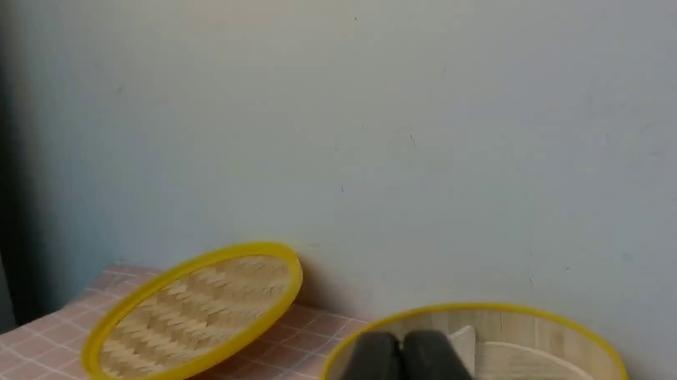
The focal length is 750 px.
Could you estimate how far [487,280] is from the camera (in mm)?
791

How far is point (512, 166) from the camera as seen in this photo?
73.2 centimetres

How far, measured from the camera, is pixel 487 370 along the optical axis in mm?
720

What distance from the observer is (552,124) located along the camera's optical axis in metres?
0.693

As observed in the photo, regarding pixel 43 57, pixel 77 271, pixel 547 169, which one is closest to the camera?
pixel 547 169

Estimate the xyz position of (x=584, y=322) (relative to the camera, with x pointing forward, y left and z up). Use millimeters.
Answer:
(735, -243, -131)

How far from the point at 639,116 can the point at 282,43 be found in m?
0.406

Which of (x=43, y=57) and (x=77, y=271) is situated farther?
(x=77, y=271)

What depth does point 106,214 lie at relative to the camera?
118.3cm

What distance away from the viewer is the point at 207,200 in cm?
102.7

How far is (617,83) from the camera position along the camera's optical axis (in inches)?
25.40

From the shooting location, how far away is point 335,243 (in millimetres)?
909

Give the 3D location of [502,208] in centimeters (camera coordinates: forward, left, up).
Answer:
(75.3, -16.6, -1.9)

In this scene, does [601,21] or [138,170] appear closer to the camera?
[601,21]

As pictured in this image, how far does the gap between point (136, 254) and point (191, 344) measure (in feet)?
1.134

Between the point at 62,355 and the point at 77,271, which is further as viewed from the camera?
the point at 77,271

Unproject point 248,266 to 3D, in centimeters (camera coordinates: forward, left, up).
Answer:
(95.8, 11.3, -9.7)

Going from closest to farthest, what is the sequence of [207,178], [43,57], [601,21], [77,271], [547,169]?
[601,21] → [547,169] → [207,178] → [43,57] → [77,271]

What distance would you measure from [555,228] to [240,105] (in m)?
0.416

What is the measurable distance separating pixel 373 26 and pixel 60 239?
753 mm

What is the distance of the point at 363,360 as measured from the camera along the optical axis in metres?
0.103

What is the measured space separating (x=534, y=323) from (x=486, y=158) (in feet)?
0.563

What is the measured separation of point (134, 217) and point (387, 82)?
519 millimetres
